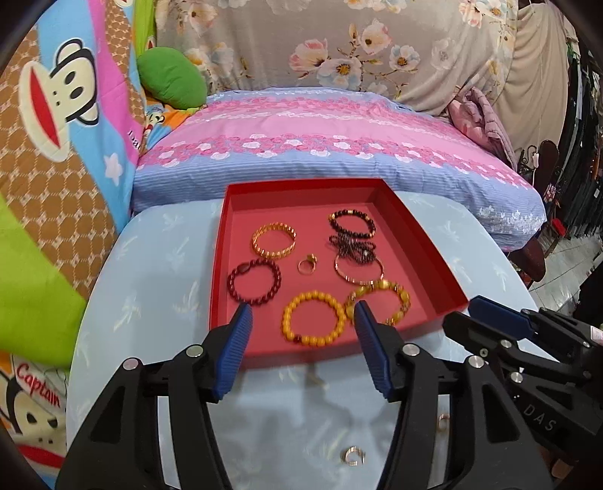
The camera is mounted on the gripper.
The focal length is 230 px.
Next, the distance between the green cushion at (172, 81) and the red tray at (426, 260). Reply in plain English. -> approx 87.3 cm
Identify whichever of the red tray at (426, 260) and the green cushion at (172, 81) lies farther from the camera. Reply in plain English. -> The green cushion is the farther one.
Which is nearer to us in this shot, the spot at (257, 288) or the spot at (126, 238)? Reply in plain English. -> The spot at (257, 288) is in front.
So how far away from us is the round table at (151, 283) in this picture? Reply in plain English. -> 24.0 cm or so.
